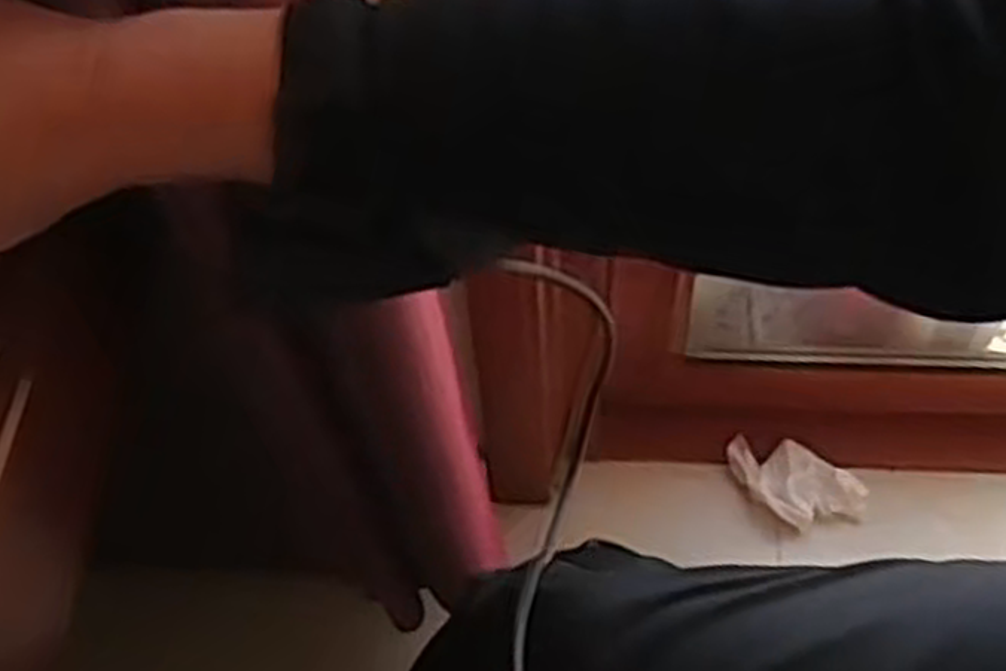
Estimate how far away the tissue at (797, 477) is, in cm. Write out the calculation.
Opposite edges: (726, 445), (859, 522)
True size ~ 14.7 cm
Size in the image = sqrt((859 - 726)**2 + (522 - 445)**2) = 154 px
Focal length ~ 1180 px
Distance = focal length * true size / size in the image = 1180 * 14.7 / 154 = 112.6 cm
